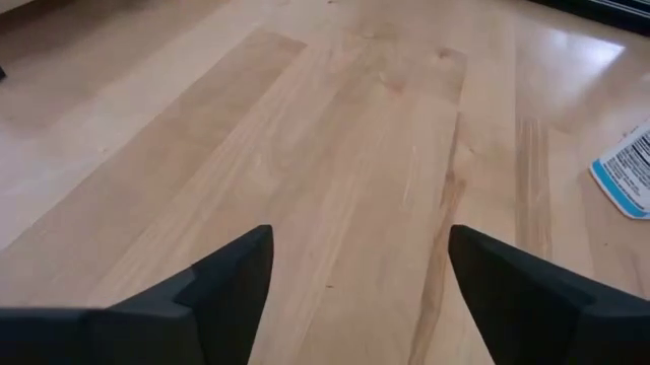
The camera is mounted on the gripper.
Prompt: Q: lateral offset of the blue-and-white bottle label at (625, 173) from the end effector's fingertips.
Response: 18.5 cm right.

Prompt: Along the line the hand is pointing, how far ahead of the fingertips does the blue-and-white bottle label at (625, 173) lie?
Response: 10.9 cm.

